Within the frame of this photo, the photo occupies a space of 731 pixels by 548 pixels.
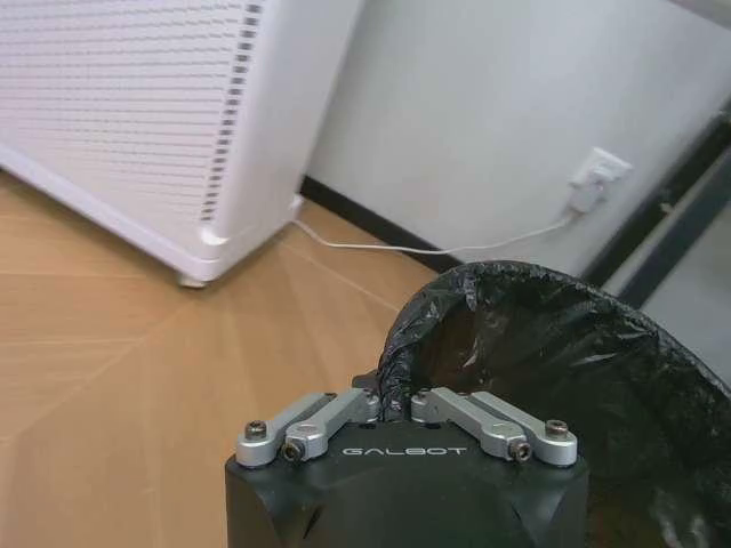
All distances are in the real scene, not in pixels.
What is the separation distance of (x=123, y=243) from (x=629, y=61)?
987 mm

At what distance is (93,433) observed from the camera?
1.784 feet

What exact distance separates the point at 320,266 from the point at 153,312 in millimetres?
369

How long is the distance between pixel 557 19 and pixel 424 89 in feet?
0.923

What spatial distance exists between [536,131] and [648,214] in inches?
10.94

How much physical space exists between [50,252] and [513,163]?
0.896 metres

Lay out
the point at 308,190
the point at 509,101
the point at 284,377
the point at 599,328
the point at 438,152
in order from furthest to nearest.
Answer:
the point at 308,190
the point at 438,152
the point at 509,101
the point at 284,377
the point at 599,328

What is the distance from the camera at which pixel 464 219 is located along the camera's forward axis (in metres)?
1.075

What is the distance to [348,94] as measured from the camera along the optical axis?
3.397ft

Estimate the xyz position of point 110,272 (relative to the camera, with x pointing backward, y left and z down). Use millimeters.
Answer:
(-745, 427, -13)

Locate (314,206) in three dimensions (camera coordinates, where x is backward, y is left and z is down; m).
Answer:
(-1.169, 0.136, -0.192)

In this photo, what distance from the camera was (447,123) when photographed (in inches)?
39.05

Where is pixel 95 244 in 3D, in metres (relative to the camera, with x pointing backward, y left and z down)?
(-0.777, 0.471, -0.061)

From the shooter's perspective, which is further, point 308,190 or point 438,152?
point 308,190

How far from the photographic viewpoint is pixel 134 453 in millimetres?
544

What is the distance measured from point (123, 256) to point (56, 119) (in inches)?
9.19

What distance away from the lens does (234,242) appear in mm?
745

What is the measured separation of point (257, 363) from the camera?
720 millimetres

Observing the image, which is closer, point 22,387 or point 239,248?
point 22,387

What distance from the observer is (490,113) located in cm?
95.3

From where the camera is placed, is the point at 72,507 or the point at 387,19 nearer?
the point at 72,507

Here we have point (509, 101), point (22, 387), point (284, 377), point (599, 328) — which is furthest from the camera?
point (509, 101)

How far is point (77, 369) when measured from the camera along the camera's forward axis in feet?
1.960
